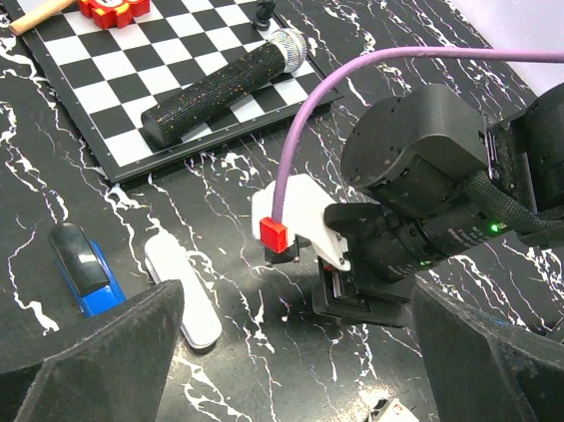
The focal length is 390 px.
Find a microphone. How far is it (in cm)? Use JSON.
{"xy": [186, 110], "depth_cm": 40.4}
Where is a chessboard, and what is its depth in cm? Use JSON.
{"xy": [108, 75], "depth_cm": 43.1}
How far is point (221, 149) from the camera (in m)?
0.46
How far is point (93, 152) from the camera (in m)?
0.39
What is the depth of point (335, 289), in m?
0.29
